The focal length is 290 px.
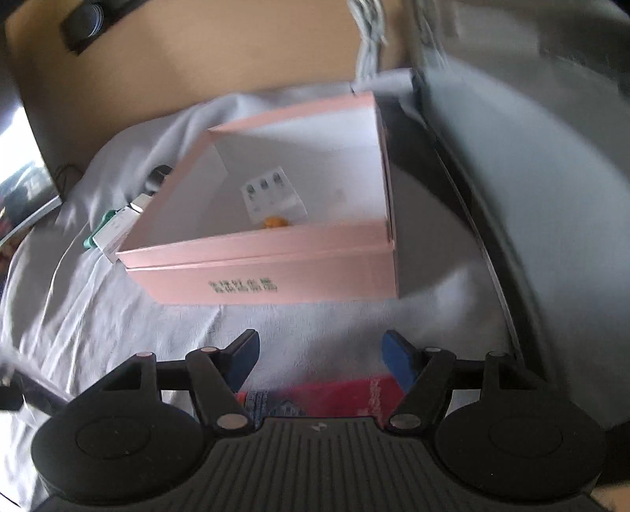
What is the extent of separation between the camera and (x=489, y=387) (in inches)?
2.54

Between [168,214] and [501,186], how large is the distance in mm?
266

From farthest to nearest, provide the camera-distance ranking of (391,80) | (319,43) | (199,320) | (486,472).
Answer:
(319,43)
(391,80)
(199,320)
(486,472)

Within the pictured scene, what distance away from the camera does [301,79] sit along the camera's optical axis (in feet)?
1.120

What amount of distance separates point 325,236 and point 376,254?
29 mm

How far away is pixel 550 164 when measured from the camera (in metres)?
0.092

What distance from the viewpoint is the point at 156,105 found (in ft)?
1.196

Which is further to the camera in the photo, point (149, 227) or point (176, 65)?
point (176, 65)

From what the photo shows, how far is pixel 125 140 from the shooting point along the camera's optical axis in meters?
0.353

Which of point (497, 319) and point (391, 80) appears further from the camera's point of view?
point (391, 80)

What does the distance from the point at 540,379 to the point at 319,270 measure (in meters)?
0.129

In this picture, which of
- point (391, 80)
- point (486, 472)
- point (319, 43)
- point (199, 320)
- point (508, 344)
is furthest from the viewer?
point (319, 43)

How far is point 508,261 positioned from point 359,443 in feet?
0.481

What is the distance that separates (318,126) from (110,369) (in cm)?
31.3

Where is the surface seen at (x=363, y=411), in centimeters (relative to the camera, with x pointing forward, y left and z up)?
(13.7, -2.2, -7.4)

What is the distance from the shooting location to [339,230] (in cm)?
14.8

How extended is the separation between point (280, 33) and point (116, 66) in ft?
0.906

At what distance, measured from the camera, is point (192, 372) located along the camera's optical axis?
3.03 inches

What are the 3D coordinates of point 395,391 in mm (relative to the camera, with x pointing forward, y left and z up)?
(141, -40, -65)

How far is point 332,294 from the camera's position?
0.186 meters

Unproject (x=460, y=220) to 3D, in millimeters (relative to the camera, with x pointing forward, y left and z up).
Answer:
(206, -108, 35)

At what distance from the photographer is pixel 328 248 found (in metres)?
0.157
